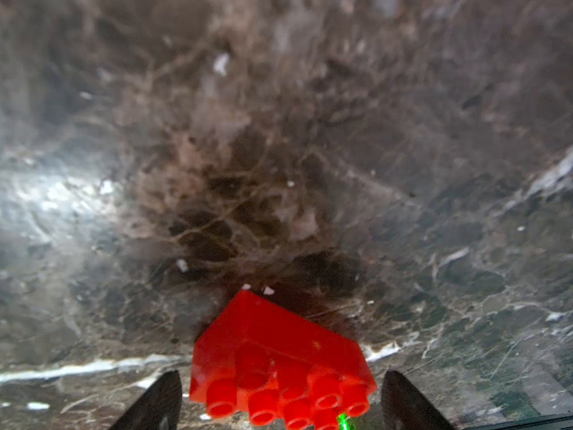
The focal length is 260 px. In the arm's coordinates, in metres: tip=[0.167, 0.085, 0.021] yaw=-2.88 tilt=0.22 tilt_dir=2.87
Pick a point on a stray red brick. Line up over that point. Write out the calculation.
Stray red brick: pixel (273, 349)
Going straight down, the gripper lands at: (280, 382)
Offset right in the image ≈ -0.003 m
Offset up in the image ≈ 0.024 m
Image right, in the arm's axes = (cos(yaw), sin(yaw)) = (cos(-2.88), sin(-2.88)) = (-0.966, -0.259)
Image up, in the arm's axes = (-sin(yaw), cos(yaw)) = (0.259, -0.966)
Move = offset right · image right + offset up · image up = -0.003 · (-0.966, -0.259) + 0.024 · (0.259, -0.966) = (0.009, -0.022) m
Goal = tip + move = (0.167, 0.085) + (0.009, -0.022) = (0.176, 0.063) m
Length of the move = √(0.009² + (-0.022)²) = 0.024 m
Lined up before moving (within 0.02 m)? 0.024 ≥ 0.02, so no
